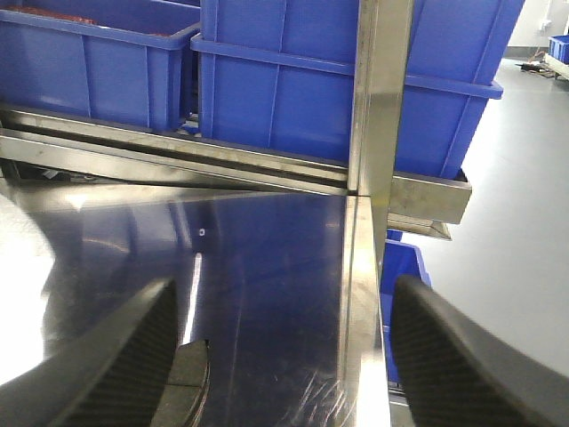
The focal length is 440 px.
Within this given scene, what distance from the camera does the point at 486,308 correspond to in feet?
5.520

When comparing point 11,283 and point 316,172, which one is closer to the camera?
point 11,283

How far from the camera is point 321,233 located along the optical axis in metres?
0.589

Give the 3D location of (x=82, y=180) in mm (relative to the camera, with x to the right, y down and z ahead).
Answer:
(-347, -31, 752)

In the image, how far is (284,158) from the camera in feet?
2.351

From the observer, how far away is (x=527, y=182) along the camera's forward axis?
2562 mm

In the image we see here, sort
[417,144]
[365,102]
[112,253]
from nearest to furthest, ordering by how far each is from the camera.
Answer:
[112,253] < [365,102] < [417,144]

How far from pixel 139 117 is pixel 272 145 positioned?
0.749 ft

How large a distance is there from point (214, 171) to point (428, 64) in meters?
0.368

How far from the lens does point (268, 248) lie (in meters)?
0.559

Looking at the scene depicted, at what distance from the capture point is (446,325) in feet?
0.293

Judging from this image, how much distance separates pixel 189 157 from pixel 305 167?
0.640 ft

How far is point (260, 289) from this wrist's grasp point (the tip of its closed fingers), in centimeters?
38.0

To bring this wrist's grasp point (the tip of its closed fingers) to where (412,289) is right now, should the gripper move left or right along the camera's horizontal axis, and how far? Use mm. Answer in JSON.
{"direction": "right", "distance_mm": 30}

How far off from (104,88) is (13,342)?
1.440ft

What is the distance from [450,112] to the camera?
694mm

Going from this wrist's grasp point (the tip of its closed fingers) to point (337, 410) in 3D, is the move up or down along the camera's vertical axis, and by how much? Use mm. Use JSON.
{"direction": "down", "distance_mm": 145}

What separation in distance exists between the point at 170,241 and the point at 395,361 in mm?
489

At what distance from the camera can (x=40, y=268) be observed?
515 millimetres

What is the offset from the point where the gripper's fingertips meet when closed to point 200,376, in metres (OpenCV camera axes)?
(-0.075, 0.126, 0.266)

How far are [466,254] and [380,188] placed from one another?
4.866 ft

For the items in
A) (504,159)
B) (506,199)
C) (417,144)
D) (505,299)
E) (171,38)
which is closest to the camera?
(171,38)

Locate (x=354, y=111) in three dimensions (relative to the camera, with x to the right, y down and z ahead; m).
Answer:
(0.096, -0.122, 0.618)

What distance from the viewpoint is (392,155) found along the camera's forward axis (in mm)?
636

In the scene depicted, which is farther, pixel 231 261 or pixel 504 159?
pixel 504 159

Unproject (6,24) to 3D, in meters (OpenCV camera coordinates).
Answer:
(-0.432, -0.269, 0.682)

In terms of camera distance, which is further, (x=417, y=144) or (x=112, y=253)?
(x=417, y=144)
